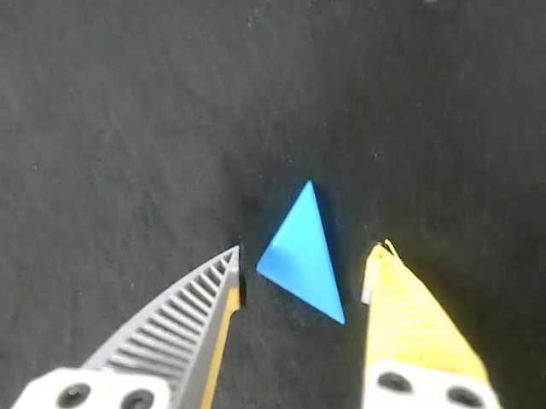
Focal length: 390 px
More than 18 centimeters between the camera and the light blue triangle seen at (302, 256)? Answer in JSON.
=> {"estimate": false}
More than 30 centimeters between the camera and the spot at pixel (481, 66)? Answer in JSON.
=> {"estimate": false}
More than 20 centimeters between the camera and the spot at pixel (531, 39)? Answer in JSON.
=> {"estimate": false}
More than 23 centimeters between the camera and the spot at pixel (84, 251)? Answer in JSON.
=> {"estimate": false}
More than 20 centimeters between the camera and the spot at pixel (464, 255)? Answer in JSON.
=> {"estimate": false}
More than 20 centimeters between the camera and the spot at pixel (355, 258)? Answer in JSON.
=> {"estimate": false}
Estimate how far from the lens the spot at pixel (371, 249) is. (in cm) Answer in JSON.
=> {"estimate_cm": 13.1}
how far away is the spot at pixel (482, 300) from the camera in this shot
(in cm) Answer in JSON.
=> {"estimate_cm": 13.0}
